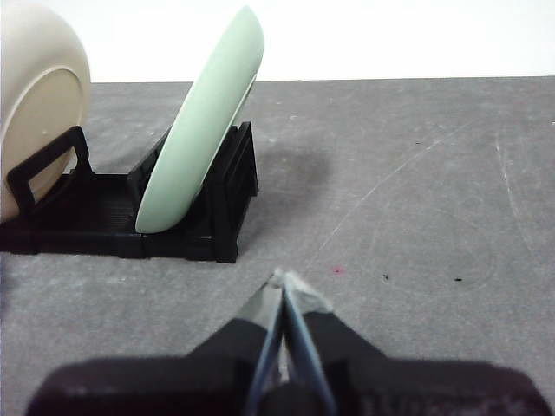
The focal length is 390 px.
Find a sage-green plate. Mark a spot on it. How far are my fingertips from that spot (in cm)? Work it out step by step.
Where the fingertips would meet: at (284, 282), depth: about 13.4 cm
Sage-green plate: at (214, 100), depth: about 23.8 cm
Ahead = object depth - fingertip depth = 23.8 - 13.4 = 10.4 cm
Right of the fingertips: about -4.2 cm
Down from the fingertips: about -9.1 cm
Distance = sqrt(ahead^2 + right^2 + down^2) = sqrt(10.4^2 + (-4.2)^2 + (-9.1)^2) = 14.4 cm
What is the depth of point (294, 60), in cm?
72.3
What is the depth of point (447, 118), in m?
0.546
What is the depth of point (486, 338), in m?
0.249
